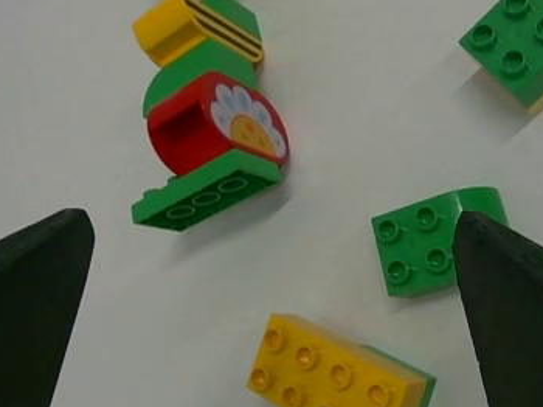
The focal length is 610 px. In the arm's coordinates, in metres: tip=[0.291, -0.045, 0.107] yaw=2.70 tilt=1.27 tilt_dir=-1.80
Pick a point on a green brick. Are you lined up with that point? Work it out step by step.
Green brick: at (528, 44)
Where the gripper would land if it went straight down: (420, 268)
Gap right in the image ≈ 0.050 m
Gap up in the image ≈ 0.072 m
Image right, in the arm's axes = (cos(yaw), sin(yaw)) = (cos(2.70), sin(2.70)) = (-0.904, 0.427)
Image up, in the arm's axes = (-sin(yaw), cos(yaw)) = (-0.427, -0.904)
Move = gap right · image right + gap up · image up = 0.050 · (-0.904, 0.427) + 0.072 · (-0.427, -0.904) = (-0.076, -0.044) m
Target = tip + move = (0.291, -0.045) + (-0.076, -0.044) = (0.215, -0.089) m
Distance to move = √((-0.076)² + (-0.044)²) = 0.088 m
Lined up (within 0.02 m)? 0.088 ≥ 0.02, so no
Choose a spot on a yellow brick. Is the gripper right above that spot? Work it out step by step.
Yellow brick: at (342, 389)
Where the gripper would land if it went straight down: (420, 268)
Gap right in the image ≈ -0.029 m
Gap up in the image ≈ -0.042 m
Image right, in the arm's axes = (cos(yaw), sin(yaw)) = (cos(2.70), sin(2.70)) = (-0.904, 0.427)
Image up, in the arm's axes = (-sin(yaw), cos(yaw)) = (-0.427, -0.904)
Move = gap right · image right + gap up · image up = -0.029 · (-0.904, 0.427) + (-0.042) · (-0.427, -0.904) = (0.044, 0.026) m
Target = tip + move = (0.291, -0.045) + (0.044, 0.026) = (0.335, -0.019) m
Distance to move = √(0.044² + 0.026²) = 0.051 m
Lined up (within 0.02 m)? 0.051 ≥ 0.02, so no
